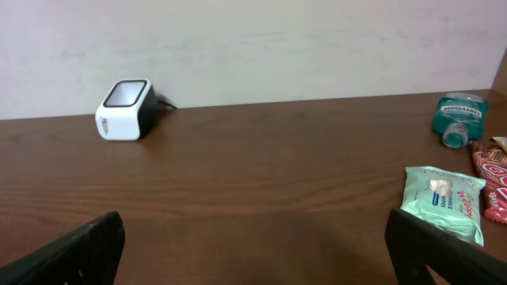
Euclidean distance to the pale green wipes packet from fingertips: 27.2cm
